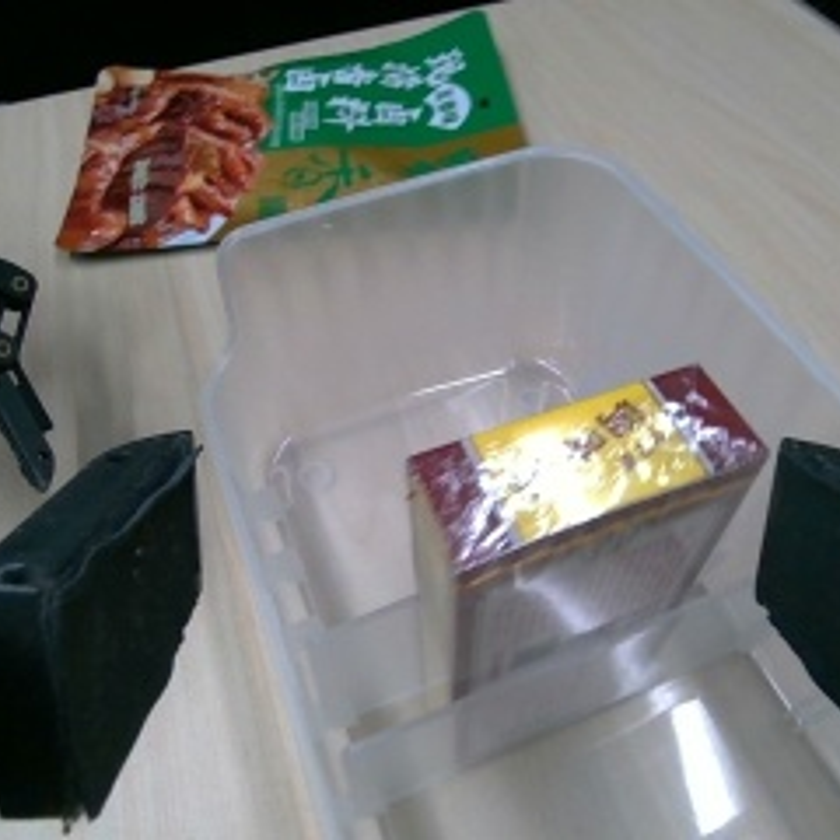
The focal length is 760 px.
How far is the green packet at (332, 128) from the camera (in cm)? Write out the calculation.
Actual span ≈ 23.0 cm
Edge pixels: (78, 168), (514, 101)
Apparent span = sqrt((514 - 78)^2 + (168 - 101)^2) = 441 px
Depth = focal length * actual span / apparent span = 760 * 23.0 / 441 = 39.6 cm
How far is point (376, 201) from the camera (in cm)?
23.0
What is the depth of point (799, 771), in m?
0.212
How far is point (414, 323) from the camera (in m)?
0.272
